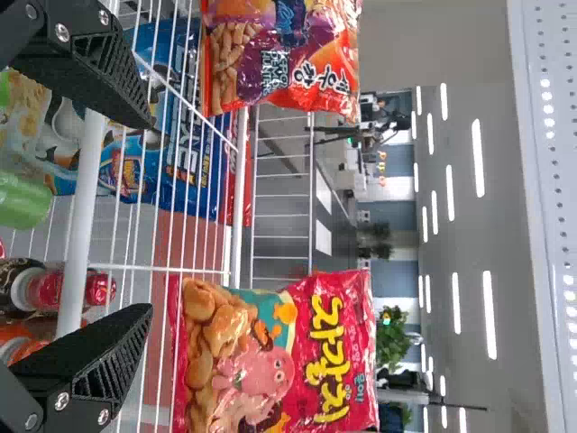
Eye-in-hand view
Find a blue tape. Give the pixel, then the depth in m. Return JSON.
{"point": null, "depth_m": null}
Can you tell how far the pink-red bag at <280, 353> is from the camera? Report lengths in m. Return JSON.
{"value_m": 0.346}
